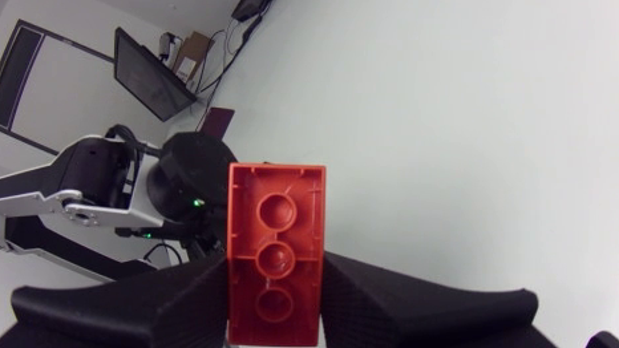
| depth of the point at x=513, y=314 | 41 millimeters. |
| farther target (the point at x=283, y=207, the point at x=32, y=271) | The point at x=32, y=271. |
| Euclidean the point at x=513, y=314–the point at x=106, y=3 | 2916 millimeters. |
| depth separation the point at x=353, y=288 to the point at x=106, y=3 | 1777 millimeters. |
